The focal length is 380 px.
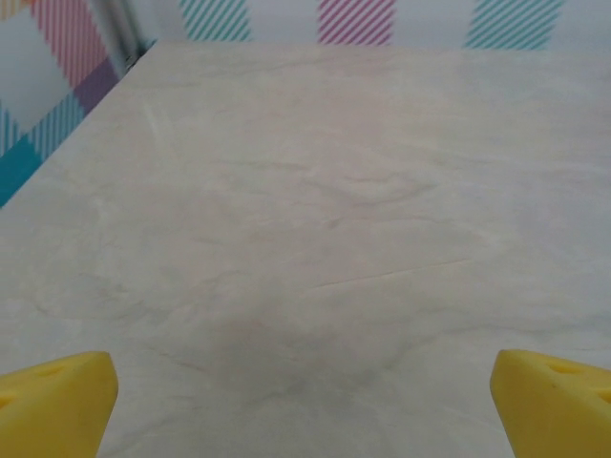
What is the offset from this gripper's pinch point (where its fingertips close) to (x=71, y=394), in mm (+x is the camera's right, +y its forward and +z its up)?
(-49, -15, 1)

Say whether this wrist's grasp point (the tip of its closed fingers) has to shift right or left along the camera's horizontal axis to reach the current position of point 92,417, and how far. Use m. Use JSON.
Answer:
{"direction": "left", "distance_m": 0.048}

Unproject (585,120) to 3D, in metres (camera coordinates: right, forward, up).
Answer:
(0.251, 0.326, 0.096)

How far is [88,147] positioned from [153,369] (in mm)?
228

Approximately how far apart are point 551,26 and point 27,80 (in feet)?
1.833

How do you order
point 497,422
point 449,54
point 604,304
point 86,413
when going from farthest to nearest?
point 449,54
point 604,304
point 497,422
point 86,413

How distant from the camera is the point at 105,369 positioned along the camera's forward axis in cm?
9.0

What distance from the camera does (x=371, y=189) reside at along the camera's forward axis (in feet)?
0.922

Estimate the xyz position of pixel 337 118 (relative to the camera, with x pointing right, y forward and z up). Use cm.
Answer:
(3.4, 34.4, 10.2)

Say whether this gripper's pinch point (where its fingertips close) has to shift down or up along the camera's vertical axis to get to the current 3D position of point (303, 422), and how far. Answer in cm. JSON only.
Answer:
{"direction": "down", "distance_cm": 5.7}

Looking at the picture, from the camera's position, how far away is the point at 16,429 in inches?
2.50

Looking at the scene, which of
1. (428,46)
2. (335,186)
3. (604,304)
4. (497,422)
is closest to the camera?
(497,422)

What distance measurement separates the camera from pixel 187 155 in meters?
0.318

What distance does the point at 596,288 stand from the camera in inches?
8.61

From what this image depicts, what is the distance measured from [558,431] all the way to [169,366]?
179 millimetres

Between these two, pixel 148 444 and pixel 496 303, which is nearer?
pixel 148 444

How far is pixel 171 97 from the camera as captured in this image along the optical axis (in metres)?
0.381

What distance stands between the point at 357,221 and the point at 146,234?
0.484 ft

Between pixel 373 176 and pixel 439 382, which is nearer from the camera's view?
pixel 439 382

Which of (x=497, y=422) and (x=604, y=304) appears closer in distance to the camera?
(x=497, y=422)

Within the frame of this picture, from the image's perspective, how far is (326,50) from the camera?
1.432 ft

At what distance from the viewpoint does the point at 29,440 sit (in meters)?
0.066

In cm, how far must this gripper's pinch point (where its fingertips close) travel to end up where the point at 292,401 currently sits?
10.5

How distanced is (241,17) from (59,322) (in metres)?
0.406

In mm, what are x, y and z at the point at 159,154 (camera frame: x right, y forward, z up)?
(-120, 321, 65)

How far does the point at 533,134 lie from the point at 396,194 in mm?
145

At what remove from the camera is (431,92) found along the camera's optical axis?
0.367m
